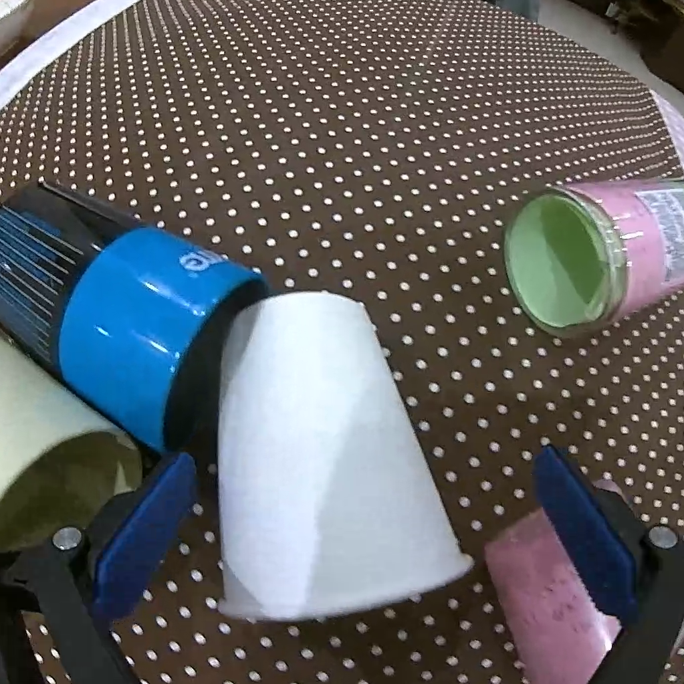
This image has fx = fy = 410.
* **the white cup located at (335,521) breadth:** 5.9 centimeters
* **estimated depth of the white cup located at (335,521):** 9.2 centimeters
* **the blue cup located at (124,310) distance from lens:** 10.2 centimeters
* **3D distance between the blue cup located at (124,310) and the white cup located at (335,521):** 8.0 centimeters
